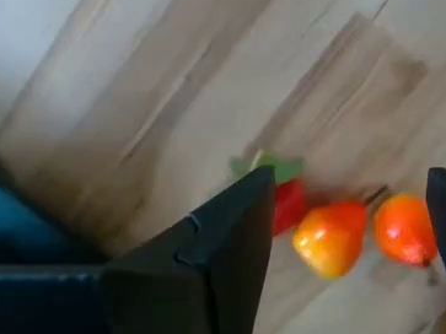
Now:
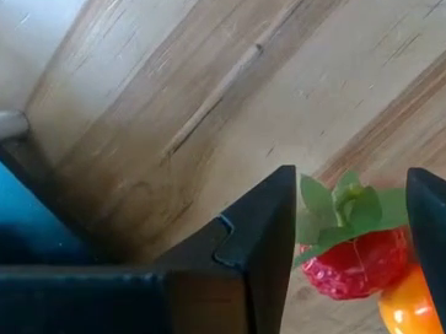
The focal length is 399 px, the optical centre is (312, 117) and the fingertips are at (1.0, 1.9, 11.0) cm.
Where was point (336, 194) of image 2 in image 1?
[254, 165]
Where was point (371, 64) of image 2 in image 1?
[266, 78]
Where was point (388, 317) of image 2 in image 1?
[297, 245]
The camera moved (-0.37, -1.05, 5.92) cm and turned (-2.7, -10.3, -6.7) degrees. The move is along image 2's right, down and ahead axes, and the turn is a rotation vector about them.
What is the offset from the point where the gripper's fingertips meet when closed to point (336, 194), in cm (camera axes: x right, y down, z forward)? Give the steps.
Same point in image 1: (254, 165)
Lens distortion: small
With the camera's turn undone = (254, 165) rotated by (2.7, 10.3, 6.7) degrees = (322, 143)
Disparity in y = 143 - 194 = -51 px
Pixels from centre = 143 - 117 = 26 px
Depth = (focal length * move down - pixels from centre * move ahead) / disparity = (399 * (-1.05) - 26 * 5.92) / (-51) = (-418.95 - 153.92) / (-51) = -572.87 / (-51) = 11.2 cm
Right of the camera = (x - centre x) * depth / focal length = (336 - 312) * 11.2 / 399 = 0.7 cm
Down from the camera = (y - centre y) * depth / focal length = (194 - 117) * 11.2 / 399 = 2.2 cm
Offset = (right, down, depth) - fingertips = (0.7, 2.2, 11.2) - (1.0, 1.9, 11.0) = (-0.3, 0.3, 0.2) cm
If I closed now, would that point be between the fingertips? yes
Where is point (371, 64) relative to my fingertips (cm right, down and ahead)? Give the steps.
Same point in image 1: (266, 78)
Lens distortion: small
With the camera's turn undone = (266, 78) rotated by (2.7, 10.3, 6.7) degrees = (344, 58)
Disparity in x = 344 - 371 = -27 px
Pixels from centre = 344 - 312 = 32 px
Depth = (focal length * move right - pixels from centre * move ahead) / disparity = (399 * (-0.37) - 32 * 5.92) / (-27) = (-147.63 - 189.44) / (-27) = -337.07 / (-27) = 12.5 cm
Right of the camera = (x - centre x) * depth / focal length = (371 - 312) * 12.5 / 399 = 1.8 cm
Down from the camera = (y - centre y) * depth / focal length = (64 - 117) * 12.5 / 399 = -1.7 cm
Offset = (right, down, depth) - fingertips = (1.8, -1.7, 12.5) - (1.0, 1.9, 11.0) = (0.8, -3.6, 1.5) cm
If I closed now, would that point be between the fingertips? no
